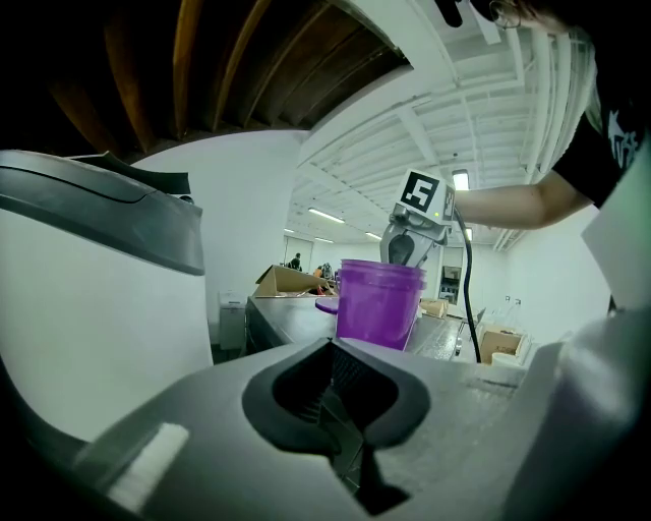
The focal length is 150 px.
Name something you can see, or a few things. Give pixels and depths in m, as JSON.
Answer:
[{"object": "tub", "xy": [378, 304], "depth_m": 0.219}]

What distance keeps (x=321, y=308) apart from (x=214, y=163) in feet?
4.664

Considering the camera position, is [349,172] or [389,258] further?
[349,172]

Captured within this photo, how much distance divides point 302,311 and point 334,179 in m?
2.812

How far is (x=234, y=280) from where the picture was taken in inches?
50.85

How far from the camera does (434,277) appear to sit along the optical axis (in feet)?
15.760

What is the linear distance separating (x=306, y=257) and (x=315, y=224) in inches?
49.88

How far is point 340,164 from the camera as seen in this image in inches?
87.80

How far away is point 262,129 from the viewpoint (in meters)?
1.128

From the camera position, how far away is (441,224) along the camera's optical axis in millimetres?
188

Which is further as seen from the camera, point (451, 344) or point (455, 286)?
point (455, 286)

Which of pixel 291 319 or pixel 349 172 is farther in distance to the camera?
pixel 349 172

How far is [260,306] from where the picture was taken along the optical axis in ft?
1.359

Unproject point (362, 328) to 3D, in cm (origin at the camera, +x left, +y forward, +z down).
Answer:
(-5.6, 22.7, 10.4)

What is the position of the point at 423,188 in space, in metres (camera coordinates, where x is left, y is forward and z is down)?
(-0.144, 0.195, -0.110)

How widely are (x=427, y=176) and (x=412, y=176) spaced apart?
26 millimetres

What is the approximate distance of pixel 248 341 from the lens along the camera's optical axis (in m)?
0.448

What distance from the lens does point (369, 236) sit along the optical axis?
530.5 cm
